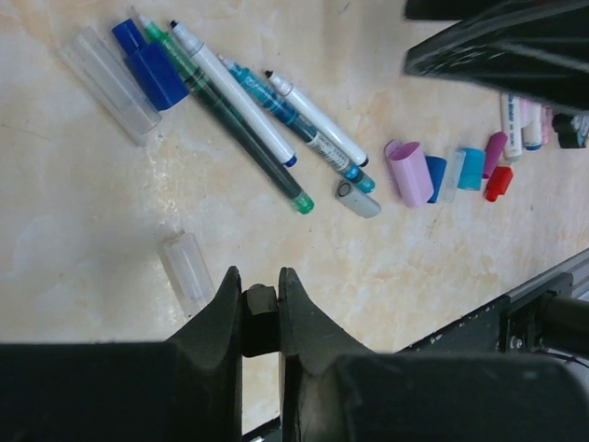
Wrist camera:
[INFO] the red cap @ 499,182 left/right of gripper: Right
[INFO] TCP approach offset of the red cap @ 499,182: 6.8 inches
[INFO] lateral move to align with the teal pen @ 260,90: Left: 0.1 inches
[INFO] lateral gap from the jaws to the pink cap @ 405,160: Right: 3.4 inches
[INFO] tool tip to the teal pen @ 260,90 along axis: 3.4 inches
